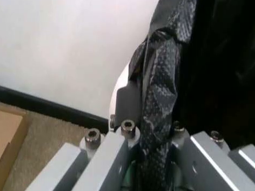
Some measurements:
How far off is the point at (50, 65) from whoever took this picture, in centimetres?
48.2cm.
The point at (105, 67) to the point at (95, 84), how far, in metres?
0.058m.
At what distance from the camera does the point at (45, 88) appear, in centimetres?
52.6cm.
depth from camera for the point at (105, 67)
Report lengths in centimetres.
47.7cm.
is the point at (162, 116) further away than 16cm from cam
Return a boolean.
False
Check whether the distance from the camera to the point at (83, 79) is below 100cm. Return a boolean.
True
